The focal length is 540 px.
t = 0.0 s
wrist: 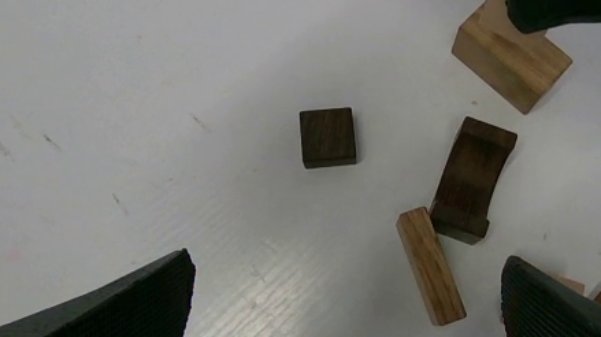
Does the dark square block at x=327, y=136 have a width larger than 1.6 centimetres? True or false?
True.
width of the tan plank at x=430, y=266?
Roughly 1.8 centimetres.
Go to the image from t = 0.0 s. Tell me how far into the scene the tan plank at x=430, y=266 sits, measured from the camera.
Roughly 26.8 centimetres.
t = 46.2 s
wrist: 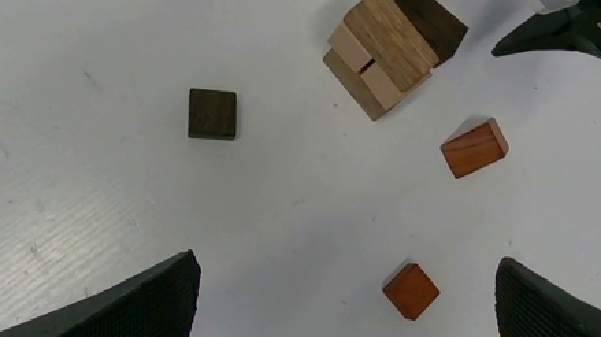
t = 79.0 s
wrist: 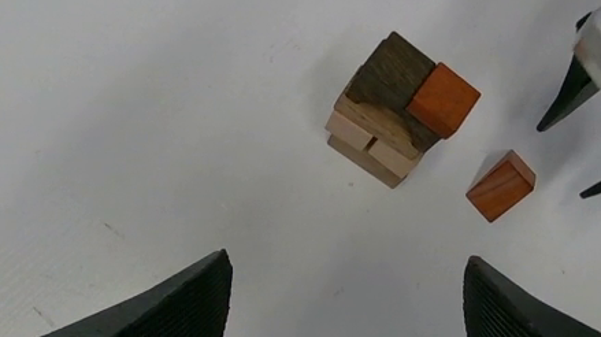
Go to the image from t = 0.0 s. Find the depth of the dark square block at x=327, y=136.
Roughly 29.8 centimetres.
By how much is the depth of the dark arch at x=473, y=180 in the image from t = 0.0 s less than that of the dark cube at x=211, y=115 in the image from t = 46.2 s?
5.1 centimetres.
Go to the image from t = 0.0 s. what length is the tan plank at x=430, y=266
Roughly 5.8 centimetres.
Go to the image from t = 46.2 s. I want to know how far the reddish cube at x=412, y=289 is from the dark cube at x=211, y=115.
Roughly 18.4 centimetres.
